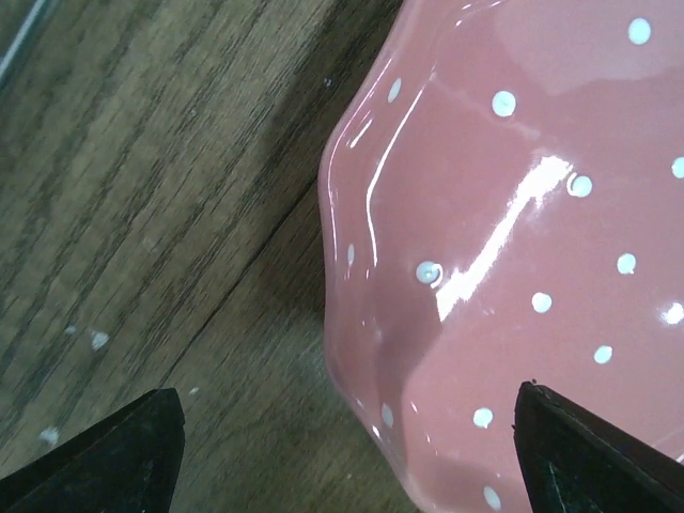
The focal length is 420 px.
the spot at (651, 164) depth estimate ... 122 mm
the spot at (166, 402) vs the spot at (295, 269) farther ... The spot at (295, 269)
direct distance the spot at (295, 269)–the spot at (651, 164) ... 110 mm
